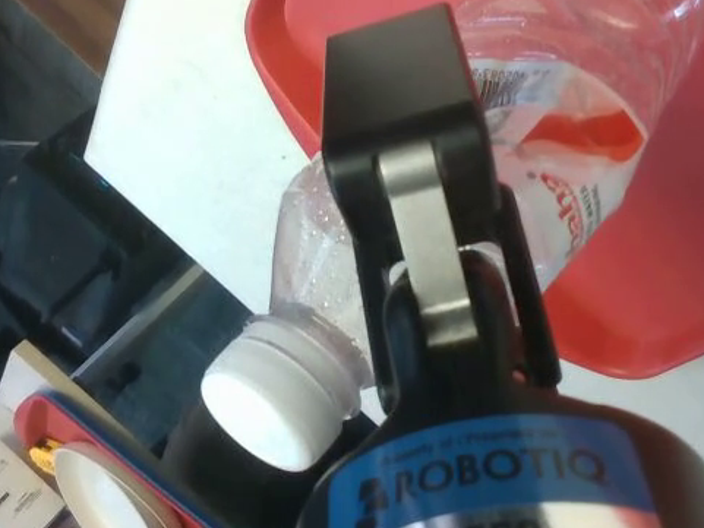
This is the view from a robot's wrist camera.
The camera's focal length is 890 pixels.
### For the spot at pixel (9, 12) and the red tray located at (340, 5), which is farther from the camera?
spot at pixel (9, 12)

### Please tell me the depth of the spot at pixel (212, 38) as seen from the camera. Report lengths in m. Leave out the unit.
0.48

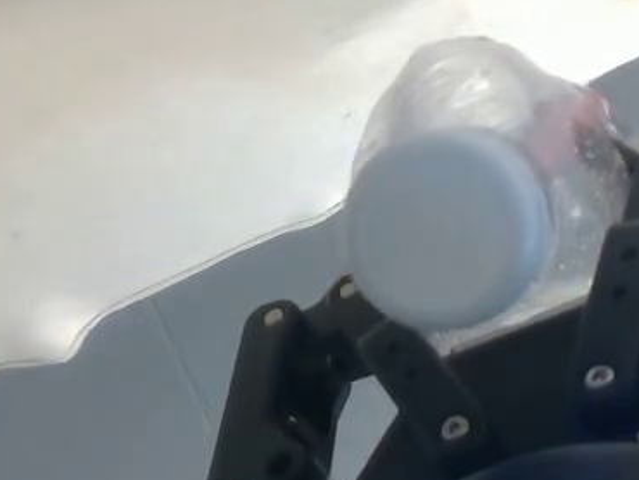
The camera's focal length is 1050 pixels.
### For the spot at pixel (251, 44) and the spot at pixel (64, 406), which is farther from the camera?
spot at pixel (64, 406)

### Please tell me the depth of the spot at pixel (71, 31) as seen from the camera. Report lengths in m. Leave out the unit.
0.26

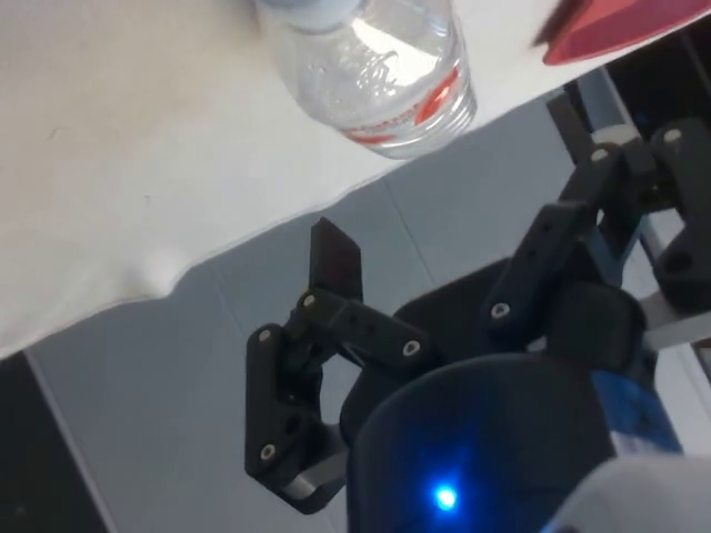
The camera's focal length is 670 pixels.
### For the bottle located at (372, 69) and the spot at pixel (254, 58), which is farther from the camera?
spot at pixel (254, 58)

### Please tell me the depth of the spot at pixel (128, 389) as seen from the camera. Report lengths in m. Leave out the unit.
1.25

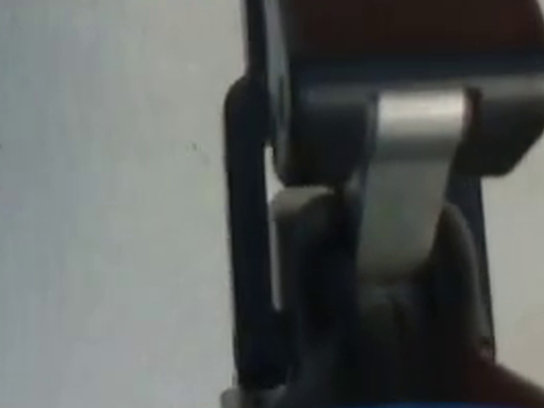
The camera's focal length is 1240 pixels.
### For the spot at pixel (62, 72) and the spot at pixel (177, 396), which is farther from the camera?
spot at pixel (177, 396)

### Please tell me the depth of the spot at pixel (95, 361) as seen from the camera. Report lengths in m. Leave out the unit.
0.49

